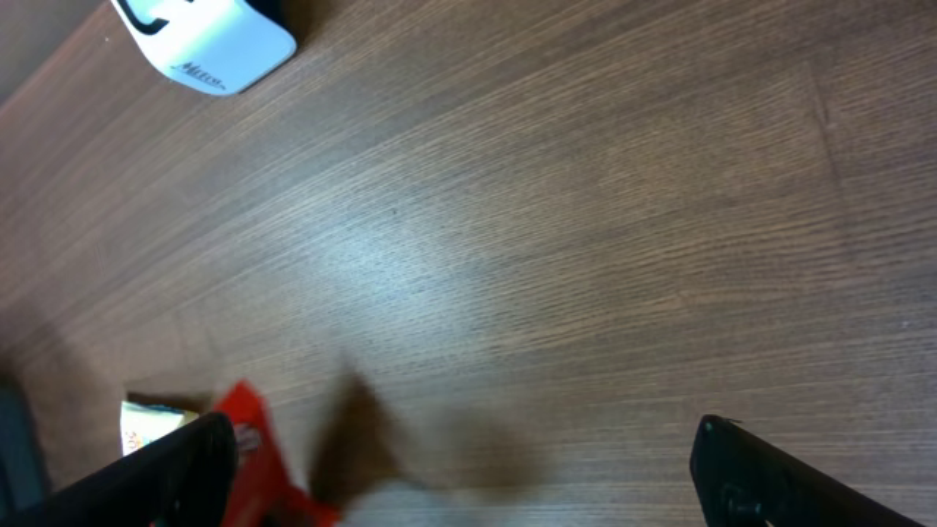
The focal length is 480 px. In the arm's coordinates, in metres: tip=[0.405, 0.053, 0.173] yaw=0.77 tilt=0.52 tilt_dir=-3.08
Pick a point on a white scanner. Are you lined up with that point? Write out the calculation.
White scanner: pixel (215, 43)
Spot straight below the gripper: (598, 296)
Gap right in the picture ≈ -0.232 m
Gap up in the picture ≈ 0.151 m
Picture right, in the arm's axes = (cos(yaw), sin(yaw)) = (cos(0.77), sin(0.77)) = (0.718, 0.696)
Picture up, in the arm's axes = (-sin(yaw), cos(yaw)) = (-0.696, 0.718)
Move = gap right × picture right + gap up × picture up = -0.232 × (0.718, 0.696) + 0.151 × (-0.696, 0.718) = (-0.272, -0.053) m
Target = tip + move = (0.405, 0.053) + (-0.272, -0.053) = (0.133, 0.000) m
Distance to move = √((-0.272)² + (-0.053)²) = 0.277 m
Lined up (within 0.02 m)? 0.277 ≥ 0.02, so no
